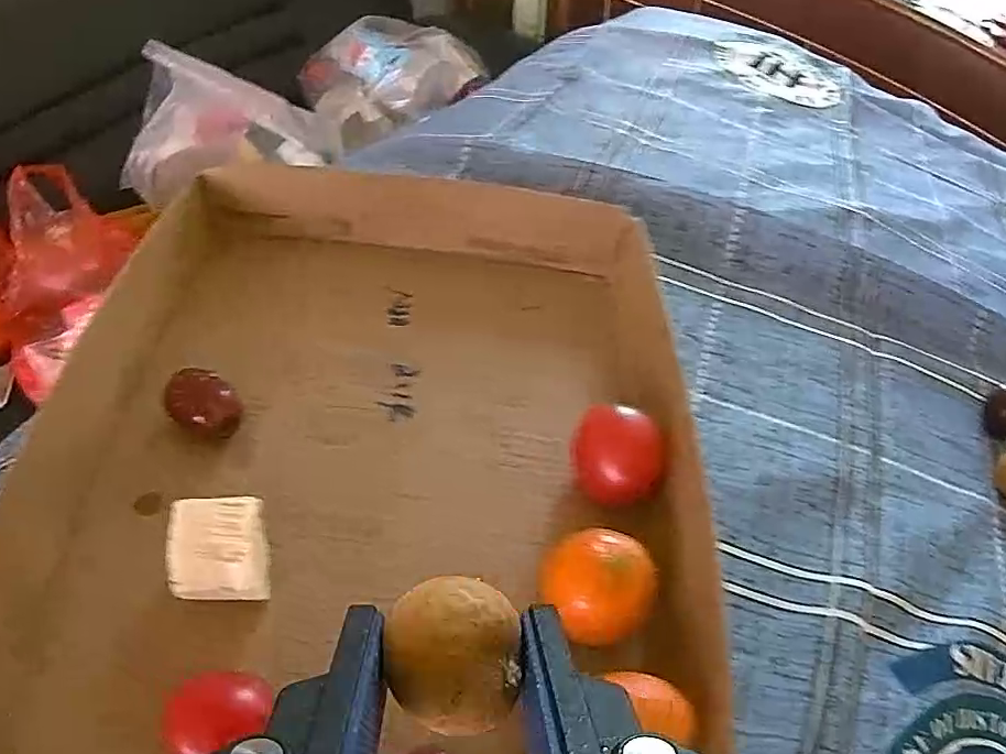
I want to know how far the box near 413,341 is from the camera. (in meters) 0.269 m
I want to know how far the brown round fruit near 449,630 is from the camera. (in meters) 0.110 m
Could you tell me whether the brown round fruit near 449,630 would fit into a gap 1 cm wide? No
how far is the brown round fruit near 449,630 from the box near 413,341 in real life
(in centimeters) 17.6 cm
